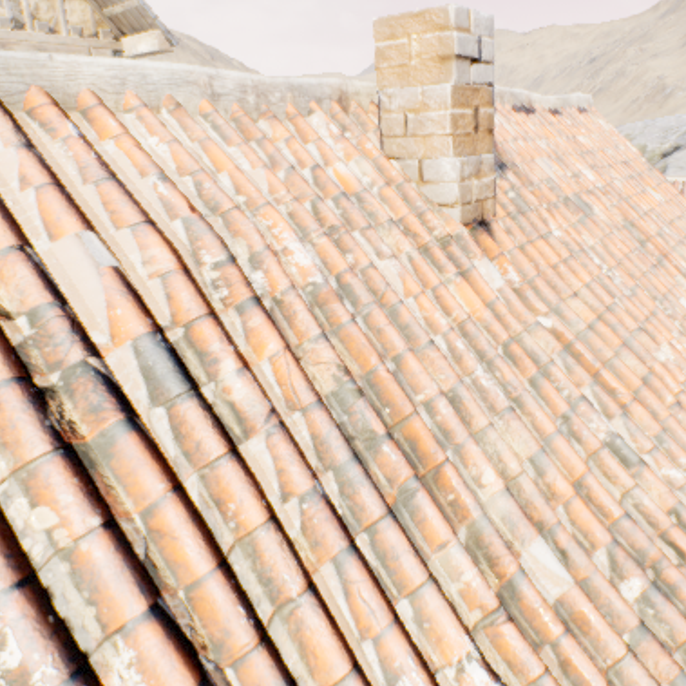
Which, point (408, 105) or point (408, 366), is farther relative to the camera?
point (408, 105)

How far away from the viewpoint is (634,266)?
4.27m

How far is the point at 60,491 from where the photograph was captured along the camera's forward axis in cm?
150

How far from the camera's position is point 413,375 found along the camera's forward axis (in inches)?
92.9

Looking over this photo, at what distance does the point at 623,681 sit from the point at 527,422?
3.27 feet

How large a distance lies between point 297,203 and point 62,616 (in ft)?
5.70

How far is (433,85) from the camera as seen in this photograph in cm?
304

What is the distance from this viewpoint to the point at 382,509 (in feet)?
6.23

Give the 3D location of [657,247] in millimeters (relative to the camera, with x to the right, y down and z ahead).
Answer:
(2870, -880, 4931)

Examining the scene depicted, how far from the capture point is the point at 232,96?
2836mm

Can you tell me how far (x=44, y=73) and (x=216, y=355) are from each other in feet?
4.30

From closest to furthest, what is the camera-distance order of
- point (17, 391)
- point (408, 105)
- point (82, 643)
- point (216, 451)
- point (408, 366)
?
point (82, 643) → point (17, 391) → point (216, 451) → point (408, 366) → point (408, 105)

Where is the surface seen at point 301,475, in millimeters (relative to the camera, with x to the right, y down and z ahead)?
(-115, 385, 1827)

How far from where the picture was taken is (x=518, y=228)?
11.8ft

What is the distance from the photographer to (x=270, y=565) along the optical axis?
1655 millimetres

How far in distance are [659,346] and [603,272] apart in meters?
0.65

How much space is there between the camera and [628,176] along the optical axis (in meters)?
5.84

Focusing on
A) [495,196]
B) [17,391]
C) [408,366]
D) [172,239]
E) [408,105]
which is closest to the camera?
[17,391]

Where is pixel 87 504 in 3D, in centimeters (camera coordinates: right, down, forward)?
(-60, 37, 151)

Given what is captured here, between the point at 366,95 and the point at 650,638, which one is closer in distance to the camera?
the point at 650,638

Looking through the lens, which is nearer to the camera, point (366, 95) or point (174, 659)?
point (174, 659)

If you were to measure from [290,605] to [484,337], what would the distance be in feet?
5.09

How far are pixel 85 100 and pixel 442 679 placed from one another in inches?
93.6
